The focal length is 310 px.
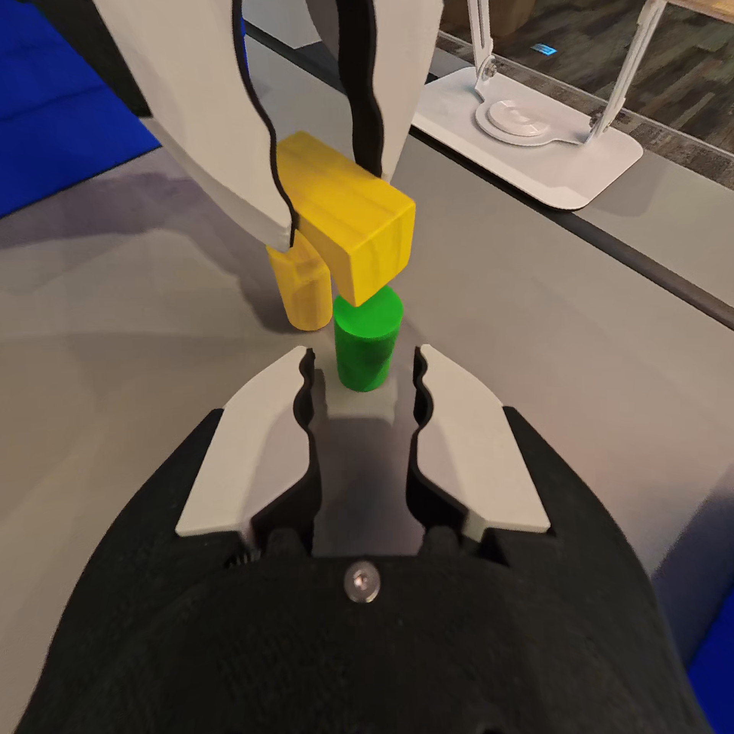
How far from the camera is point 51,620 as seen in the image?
0.129 m

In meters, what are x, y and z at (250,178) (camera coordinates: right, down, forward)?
(-0.031, -0.051, 0.083)

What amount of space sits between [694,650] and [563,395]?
0.121 m

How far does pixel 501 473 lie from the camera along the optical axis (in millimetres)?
73

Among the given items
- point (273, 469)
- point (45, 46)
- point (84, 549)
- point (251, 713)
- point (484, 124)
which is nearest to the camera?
point (251, 713)

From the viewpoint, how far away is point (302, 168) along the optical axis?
110 mm

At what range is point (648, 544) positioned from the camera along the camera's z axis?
0.504ft

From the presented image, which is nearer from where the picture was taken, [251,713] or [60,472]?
[251,713]

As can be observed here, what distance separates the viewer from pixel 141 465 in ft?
0.519

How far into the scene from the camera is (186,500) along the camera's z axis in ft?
0.220

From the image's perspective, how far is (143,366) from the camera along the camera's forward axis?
0.182m

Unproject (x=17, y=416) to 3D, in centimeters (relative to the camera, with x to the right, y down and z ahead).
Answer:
(-18.7, 2.7, 16.5)

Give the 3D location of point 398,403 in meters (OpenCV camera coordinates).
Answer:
(0.018, 0.022, 0.180)

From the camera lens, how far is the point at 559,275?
0.765ft

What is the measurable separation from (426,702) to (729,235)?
408 mm

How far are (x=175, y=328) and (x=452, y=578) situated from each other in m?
0.207

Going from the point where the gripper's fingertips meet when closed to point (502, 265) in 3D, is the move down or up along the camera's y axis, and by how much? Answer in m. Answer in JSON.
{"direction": "up", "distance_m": 0.070}

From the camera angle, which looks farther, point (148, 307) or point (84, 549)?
point (148, 307)

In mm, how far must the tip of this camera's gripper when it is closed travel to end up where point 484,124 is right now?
311

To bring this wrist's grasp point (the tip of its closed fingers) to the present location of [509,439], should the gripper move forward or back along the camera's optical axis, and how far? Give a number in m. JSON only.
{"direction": "back", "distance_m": 0.062}

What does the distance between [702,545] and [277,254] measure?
25.5 centimetres

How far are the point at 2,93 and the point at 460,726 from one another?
0.351 meters

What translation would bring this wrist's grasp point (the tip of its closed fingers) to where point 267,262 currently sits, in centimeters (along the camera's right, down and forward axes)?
(-7.1, -6.9, 7.8)

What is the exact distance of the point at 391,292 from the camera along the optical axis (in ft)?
0.449

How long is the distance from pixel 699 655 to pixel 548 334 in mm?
165

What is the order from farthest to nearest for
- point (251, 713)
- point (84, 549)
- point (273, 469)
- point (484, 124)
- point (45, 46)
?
1. point (484, 124)
2. point (45, 46)
3. point (84, 549)
4. point (273, 469)
5. point (251, 713)
